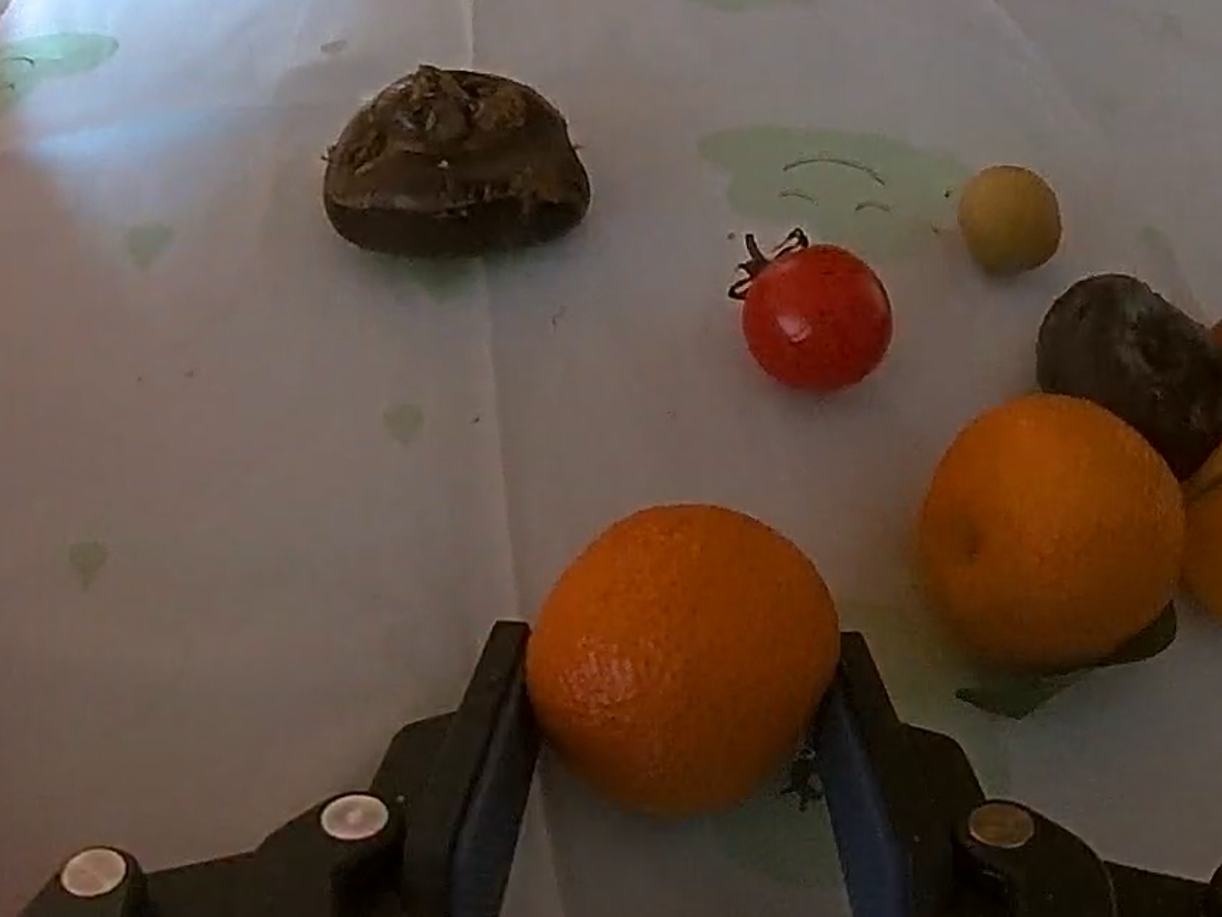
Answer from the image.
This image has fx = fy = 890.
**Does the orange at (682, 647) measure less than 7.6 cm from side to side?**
Yes

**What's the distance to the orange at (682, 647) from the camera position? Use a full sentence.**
Relative to the camera, the orange at (682, 647) sits at a depth of 9.5 cm.

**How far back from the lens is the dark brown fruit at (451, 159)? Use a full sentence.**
The camera is separated from the dark brown fruit at (451, 159) by 15.1 cm.

